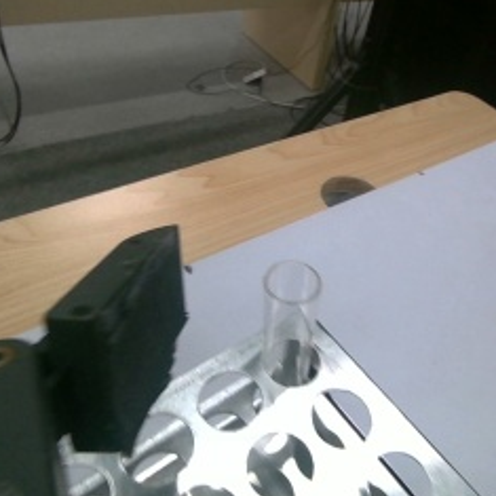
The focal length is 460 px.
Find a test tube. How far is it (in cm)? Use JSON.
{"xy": [290, 277], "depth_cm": 12.7}
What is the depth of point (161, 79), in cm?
171.8
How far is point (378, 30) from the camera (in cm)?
126.9
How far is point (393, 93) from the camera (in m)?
1.383
